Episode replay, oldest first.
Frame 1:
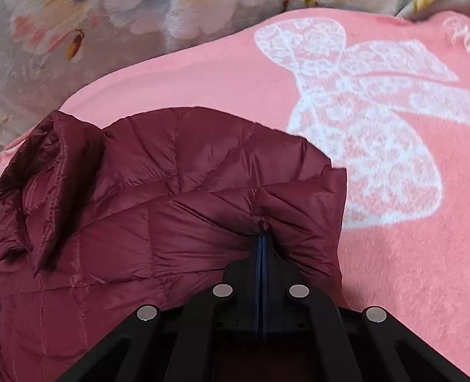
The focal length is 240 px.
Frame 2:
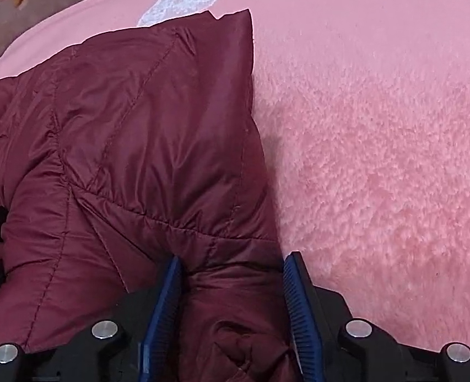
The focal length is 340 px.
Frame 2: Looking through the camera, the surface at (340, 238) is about 12.4 centimeters away.
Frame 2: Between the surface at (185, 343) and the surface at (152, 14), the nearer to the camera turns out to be the surface at (185, 343).
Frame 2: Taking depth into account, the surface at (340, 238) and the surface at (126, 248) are 7.9 centimeters apart.
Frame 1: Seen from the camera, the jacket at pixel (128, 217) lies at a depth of 13.4 centimeters.
